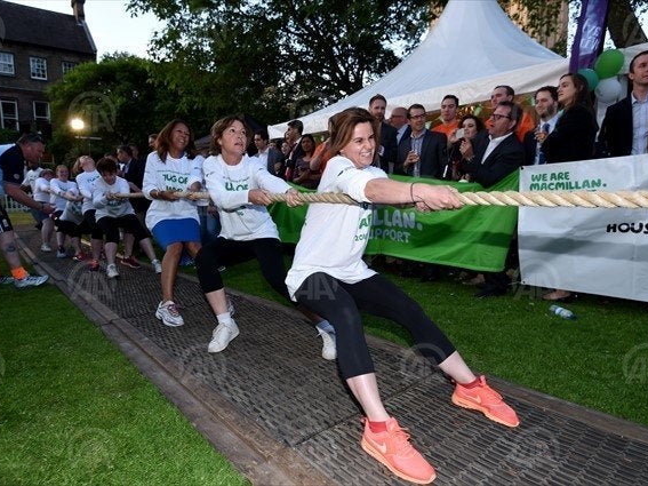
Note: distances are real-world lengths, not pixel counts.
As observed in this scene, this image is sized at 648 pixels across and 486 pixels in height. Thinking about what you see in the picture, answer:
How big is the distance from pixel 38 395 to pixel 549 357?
3.80 meters

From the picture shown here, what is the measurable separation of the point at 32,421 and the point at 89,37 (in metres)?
48.9

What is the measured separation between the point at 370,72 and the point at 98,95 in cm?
2294

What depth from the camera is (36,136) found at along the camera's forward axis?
20.1 ft

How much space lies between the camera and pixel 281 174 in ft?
30.4

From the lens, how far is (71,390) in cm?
307

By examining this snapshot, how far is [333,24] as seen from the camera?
17391mm

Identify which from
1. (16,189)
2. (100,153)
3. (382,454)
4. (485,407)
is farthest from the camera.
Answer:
(100,153)

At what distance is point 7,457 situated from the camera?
230 cm

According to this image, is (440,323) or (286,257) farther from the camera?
(286,257)

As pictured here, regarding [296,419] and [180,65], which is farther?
[180,65]

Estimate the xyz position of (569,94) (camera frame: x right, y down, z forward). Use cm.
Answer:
(271, -164, 495)

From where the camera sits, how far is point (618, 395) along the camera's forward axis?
2.96 m

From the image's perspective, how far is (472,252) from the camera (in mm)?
5443

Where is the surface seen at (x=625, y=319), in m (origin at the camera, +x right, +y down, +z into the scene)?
(2.91, 0.74, 4.34)

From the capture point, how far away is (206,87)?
18571 mm

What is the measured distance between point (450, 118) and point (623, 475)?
222 inches

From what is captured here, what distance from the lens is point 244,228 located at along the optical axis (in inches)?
151

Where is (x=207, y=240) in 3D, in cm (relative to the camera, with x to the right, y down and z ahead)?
(-229, -5, 858)

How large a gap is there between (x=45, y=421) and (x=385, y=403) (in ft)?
7.04

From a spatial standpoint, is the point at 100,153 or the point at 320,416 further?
the point at 100,153

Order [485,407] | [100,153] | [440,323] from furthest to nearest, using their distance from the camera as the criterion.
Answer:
[100,153]
[440,323]
[485,407]

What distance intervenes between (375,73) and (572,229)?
16109 mm
